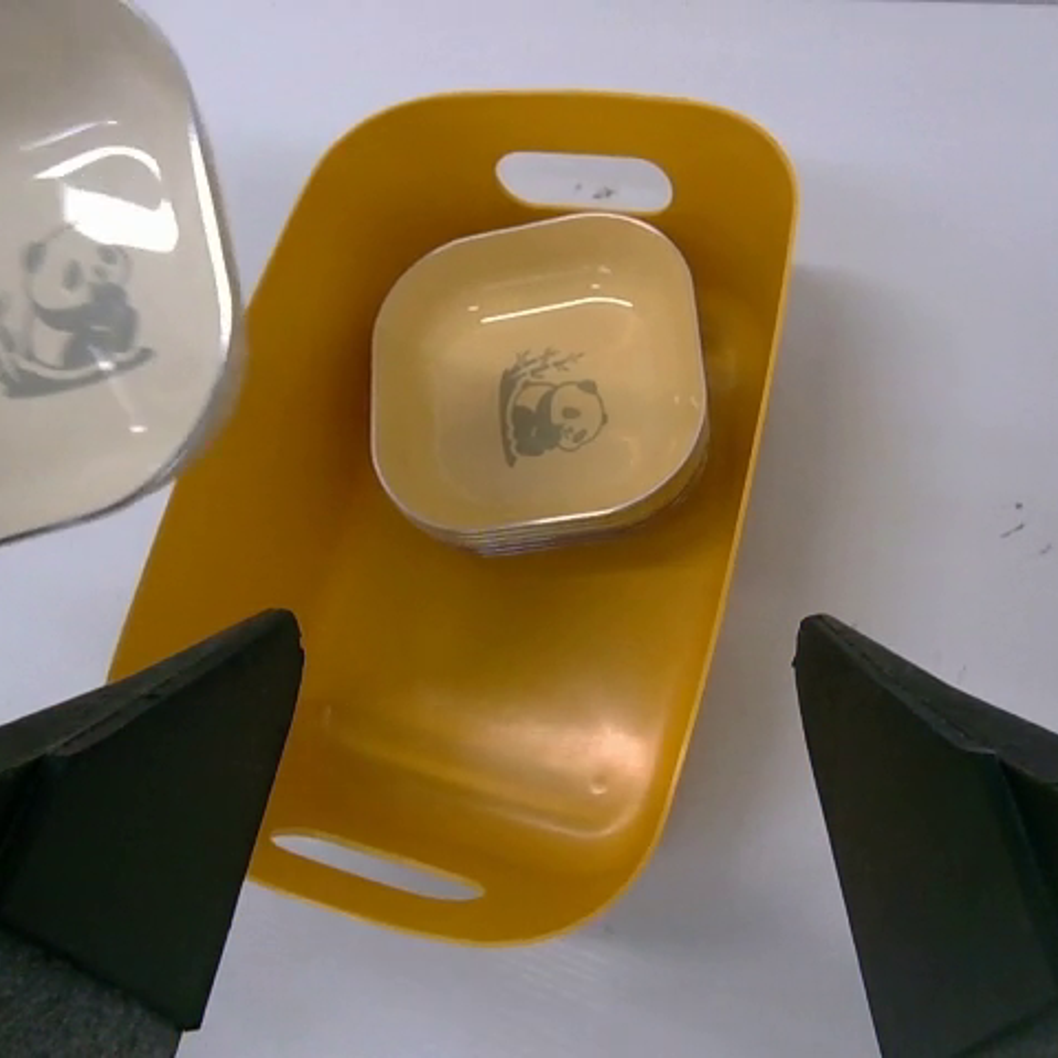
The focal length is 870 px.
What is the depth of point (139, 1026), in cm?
9.6
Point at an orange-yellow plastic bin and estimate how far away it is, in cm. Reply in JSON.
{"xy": [497, 710], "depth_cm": 38.7}
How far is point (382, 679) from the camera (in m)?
0.40
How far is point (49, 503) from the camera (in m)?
0.24
